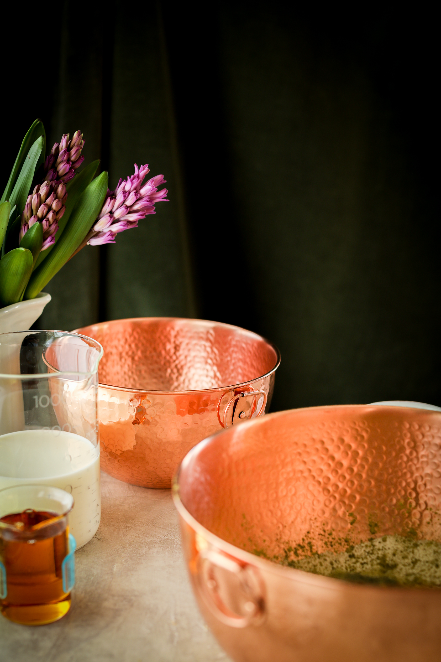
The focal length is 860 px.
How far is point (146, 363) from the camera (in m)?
1.153
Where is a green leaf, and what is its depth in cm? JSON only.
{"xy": [71, 233], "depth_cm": 93.6}
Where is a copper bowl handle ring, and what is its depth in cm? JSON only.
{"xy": [245, 582], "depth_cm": 63.3}
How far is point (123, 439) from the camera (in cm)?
91.1
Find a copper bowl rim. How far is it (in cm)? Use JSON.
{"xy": [195, 391], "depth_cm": 88.4}
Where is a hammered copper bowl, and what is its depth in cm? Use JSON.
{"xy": [174, 391], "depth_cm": 88.2}
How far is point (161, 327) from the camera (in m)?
1.154
